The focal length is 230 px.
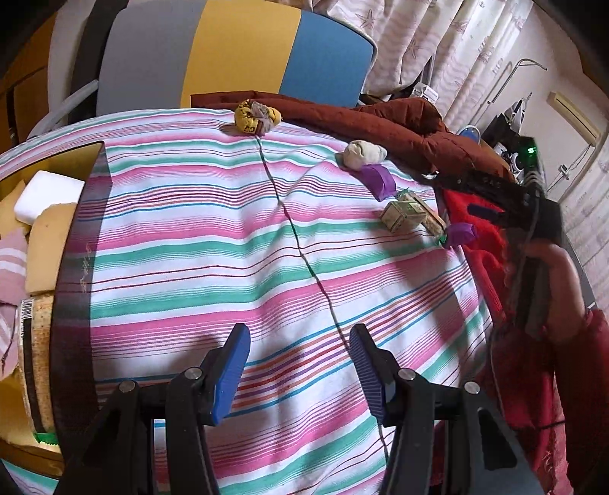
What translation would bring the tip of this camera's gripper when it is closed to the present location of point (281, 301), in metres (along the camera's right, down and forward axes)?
(-0.013, -0.007, 0.046)

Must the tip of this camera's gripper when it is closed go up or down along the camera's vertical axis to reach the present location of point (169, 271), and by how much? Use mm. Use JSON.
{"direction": "up", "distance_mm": 30}

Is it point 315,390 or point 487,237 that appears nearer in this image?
point 315,390

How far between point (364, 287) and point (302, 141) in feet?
0.89

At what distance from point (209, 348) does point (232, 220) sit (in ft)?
0.40

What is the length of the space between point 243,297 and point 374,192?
0.26 meters

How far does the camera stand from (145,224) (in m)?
0.17

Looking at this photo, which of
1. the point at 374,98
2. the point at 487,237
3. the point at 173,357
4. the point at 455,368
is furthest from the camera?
the point at 374,98

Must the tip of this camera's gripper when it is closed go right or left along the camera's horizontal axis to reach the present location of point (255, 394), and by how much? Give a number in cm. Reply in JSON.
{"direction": "left", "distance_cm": 2.8}

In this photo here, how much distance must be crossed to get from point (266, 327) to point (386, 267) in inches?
5.81

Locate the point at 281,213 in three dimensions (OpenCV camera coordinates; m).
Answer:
(-0.017, -0.051, 0.226)

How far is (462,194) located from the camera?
382 millimetres

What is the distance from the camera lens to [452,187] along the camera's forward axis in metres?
0.22

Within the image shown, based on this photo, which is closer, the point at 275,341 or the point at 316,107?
the point at 275,341

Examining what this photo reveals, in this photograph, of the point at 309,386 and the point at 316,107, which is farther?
the point at 316,107

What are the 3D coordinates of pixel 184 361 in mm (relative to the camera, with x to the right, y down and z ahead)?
(-73, 61, 127)

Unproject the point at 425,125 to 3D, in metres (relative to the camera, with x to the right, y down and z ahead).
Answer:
(0.325, -0.358, 0.458)

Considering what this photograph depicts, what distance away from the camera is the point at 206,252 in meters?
0.18

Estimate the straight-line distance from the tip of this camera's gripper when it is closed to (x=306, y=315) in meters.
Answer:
0.04

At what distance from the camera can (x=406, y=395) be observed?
66 mm

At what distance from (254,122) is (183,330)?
0.947 ft

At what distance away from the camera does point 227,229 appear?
20.3 centimetres

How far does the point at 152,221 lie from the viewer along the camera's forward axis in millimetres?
175

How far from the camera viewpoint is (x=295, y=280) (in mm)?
187

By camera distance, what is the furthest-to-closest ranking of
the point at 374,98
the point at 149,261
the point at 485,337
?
1. the point at 374,98
2. the point at 485,337
3. the point at 149,261

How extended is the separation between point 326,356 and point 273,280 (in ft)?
0.24

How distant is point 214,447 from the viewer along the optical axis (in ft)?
0.33
